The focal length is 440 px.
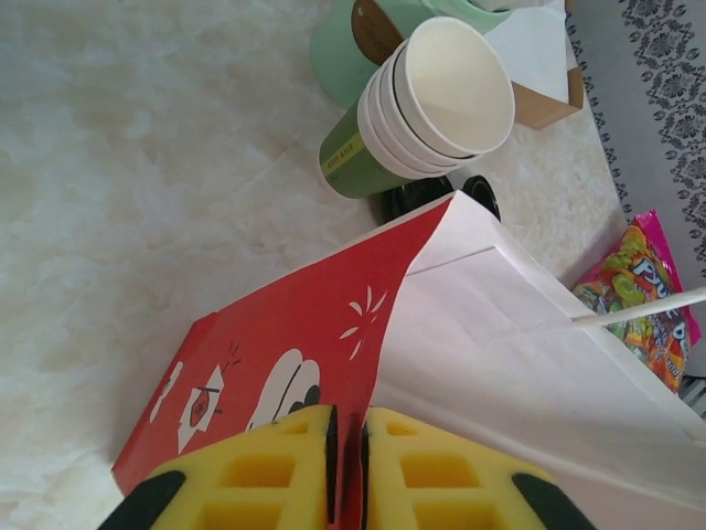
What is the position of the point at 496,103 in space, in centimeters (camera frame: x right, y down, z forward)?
(10.1, -11.1, 28.9)

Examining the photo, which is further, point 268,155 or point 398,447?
point 268,155

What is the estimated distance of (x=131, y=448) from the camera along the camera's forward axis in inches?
10.45

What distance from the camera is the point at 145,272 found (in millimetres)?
309

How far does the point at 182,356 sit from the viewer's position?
284 mm

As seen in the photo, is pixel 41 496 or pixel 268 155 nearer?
pixel 41 496

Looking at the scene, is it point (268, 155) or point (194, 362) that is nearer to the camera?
point (194, 362)

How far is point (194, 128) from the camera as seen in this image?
34.1cm

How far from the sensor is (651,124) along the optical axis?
2.068 feet

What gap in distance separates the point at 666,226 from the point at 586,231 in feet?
0.61

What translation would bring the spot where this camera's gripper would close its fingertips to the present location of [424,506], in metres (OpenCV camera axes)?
(0.010, -0.002, -0.036)

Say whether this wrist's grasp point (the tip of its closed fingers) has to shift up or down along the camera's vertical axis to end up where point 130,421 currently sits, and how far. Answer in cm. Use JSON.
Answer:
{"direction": "down", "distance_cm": 6.9}

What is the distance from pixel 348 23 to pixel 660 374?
528 mm

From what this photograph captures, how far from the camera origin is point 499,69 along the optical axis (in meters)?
0.28

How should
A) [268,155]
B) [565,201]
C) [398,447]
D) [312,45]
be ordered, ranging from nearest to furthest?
[398,447] < [268,155] < [312,45] < [565,201]

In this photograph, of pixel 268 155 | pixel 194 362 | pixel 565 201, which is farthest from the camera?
pixel 565 201

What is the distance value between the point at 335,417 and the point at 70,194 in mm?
288

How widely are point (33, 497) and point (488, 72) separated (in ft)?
1.30

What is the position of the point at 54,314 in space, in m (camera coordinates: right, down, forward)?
(-0.189, 0.030, 0.280)

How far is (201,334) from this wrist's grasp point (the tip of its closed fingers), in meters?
0.20

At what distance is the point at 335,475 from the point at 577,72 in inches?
23.18

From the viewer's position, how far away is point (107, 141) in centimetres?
30.9

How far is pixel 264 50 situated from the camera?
14.92 inches

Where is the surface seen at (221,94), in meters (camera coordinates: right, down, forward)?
(-0.102, -0.143, 0.355)

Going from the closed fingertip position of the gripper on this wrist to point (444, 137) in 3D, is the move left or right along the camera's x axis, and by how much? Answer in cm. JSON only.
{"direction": "right", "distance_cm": 5.6}

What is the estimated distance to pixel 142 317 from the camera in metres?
0.30

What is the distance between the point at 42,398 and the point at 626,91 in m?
0.80
